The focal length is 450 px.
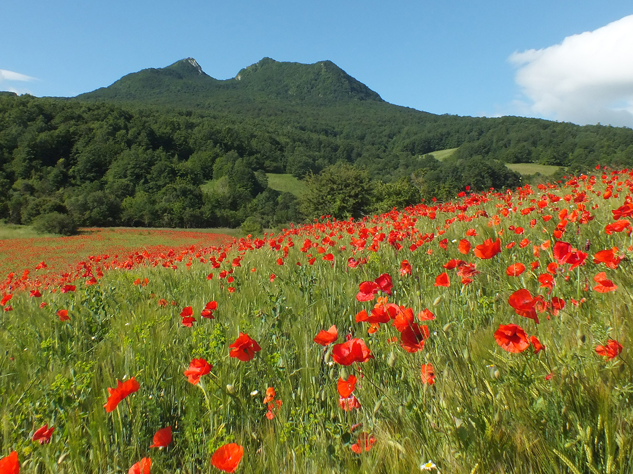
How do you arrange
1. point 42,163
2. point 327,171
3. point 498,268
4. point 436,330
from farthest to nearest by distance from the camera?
point 42,163, point 327,171, point 498,268, point 436,330

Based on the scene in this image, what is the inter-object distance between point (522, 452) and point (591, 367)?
0.31 m

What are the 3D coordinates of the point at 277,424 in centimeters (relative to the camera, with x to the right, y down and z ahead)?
(-12, 58, 137)

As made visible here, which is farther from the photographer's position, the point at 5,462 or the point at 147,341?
the point at 147,341

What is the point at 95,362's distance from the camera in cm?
176

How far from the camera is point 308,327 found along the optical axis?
219cm

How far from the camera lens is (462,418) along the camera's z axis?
104cm

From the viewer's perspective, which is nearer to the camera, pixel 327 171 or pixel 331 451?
pixel 331 451

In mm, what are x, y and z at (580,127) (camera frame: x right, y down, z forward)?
(46186, -19187, 78660)

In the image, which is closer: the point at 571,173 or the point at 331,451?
the point at 331,451

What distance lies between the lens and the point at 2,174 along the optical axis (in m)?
67.6

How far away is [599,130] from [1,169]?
3592 inches

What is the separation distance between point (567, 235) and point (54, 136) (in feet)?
299

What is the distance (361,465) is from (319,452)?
0.59 feet

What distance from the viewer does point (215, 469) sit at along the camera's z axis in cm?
125

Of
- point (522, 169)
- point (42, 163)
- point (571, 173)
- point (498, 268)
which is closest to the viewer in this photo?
point (498, 268)

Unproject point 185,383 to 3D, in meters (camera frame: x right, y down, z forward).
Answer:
(-0.53, 0.60, 1.80)

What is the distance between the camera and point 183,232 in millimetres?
44072

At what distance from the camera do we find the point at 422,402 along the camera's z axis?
1248 millimetres

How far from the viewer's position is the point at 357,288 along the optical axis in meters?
2.88

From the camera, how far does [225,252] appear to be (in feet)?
19.8

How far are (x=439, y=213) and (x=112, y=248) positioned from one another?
30.5 metres

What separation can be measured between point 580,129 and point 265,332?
8713cm
